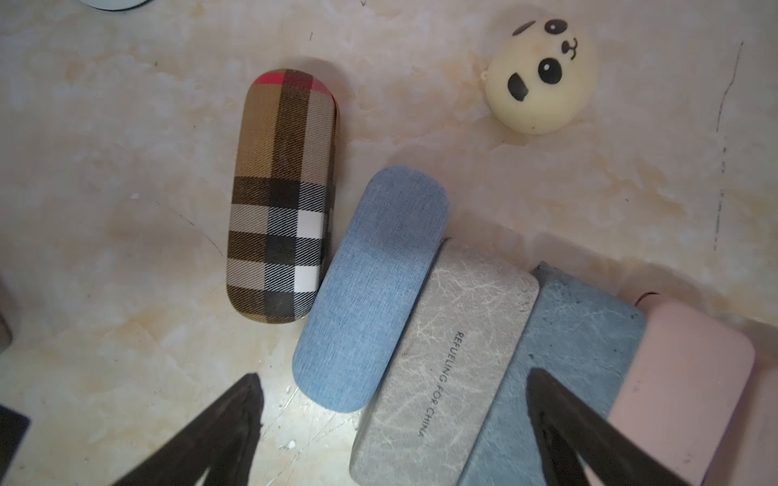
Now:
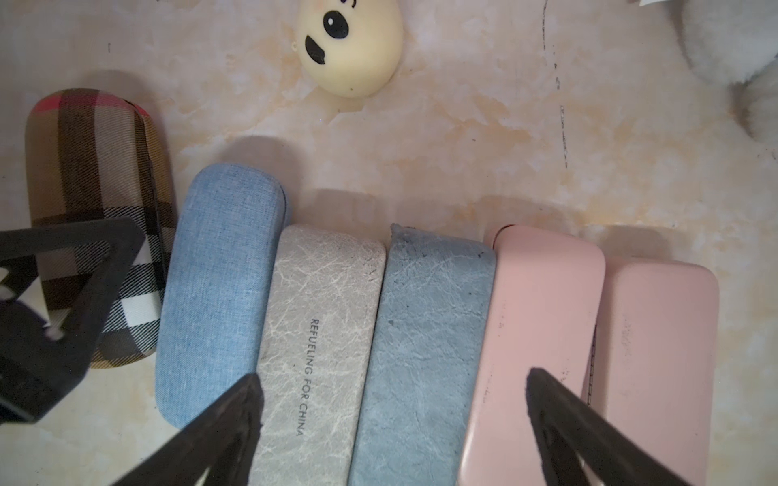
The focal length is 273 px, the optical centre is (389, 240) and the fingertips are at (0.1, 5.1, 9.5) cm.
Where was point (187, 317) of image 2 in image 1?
[348, 297]
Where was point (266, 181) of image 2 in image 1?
[443, 194]
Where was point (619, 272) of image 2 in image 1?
[766, 371]
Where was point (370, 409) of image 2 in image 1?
[492, 432]
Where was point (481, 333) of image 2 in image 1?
[616, 391]
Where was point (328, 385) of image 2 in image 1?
[458, 397]
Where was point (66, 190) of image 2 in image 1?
[275, 158]
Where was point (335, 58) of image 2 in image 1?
[535, 99]
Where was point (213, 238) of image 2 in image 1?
[390, 234]
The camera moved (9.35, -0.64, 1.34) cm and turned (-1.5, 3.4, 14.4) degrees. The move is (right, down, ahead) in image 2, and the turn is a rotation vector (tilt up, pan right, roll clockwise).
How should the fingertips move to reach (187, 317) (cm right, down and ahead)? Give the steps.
Same point in image 1: (348, 297)
Lens distortion: small
Without the rotation = (348, 297) rotated by (1.5, -3.4, -14.4) degrees = (346, 301)
Parallax in x = 346 − 187 = 159 px
Pixels from centre = 346 − 389 = -43 px
Depth = (focal length × move right − pixels from centre × move ahead) / parallax = (273 × 9.35 − (-43) × 1.34) / 159 = (2552.55 − (-57.62)) / 159 = 2610.17 / 159 = 16.4 cm
Right of the camera ≈ -12.2 cm
Down from the camera ≈ 4.3 cm
From the fingertips = (right, down, depth) − fingertips = (-12.2, 4.3, 16.4) − (0.1, 5.1, 9.5) = (-12.3, -0.8, 6.9) cm
Between the fingers? no
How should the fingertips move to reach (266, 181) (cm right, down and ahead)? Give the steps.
Same point in image 1: (443, 194)
Lens distortion: small
Without the rotation = (443, 194) rotated by (1.5, -3.4, -14.4) degrees = (413, 177)
Parallax in x = 413 − 266 = 147 px
Pixels from centre = 413 − 389 = 24 px
Depth = (focal length × move right − pixels from centre × move ahead) / parallax = (273 × 9.35 − 24 × 1.34) / 147 = (2552.55 − 32.16) / 147 = 2520.39 / 147 = 17.1 cm
Right of the camera ≈ -7.7 cm
Down from the camera ≈ -3.5 cm
From the fingertips = (right, down, depth) − fingertips = (-7.7, -3.5, 17.1) − (0.1, 5.1, 9.5) = (-7.8, -8.6, 7.6) cm
Between the fingers? no
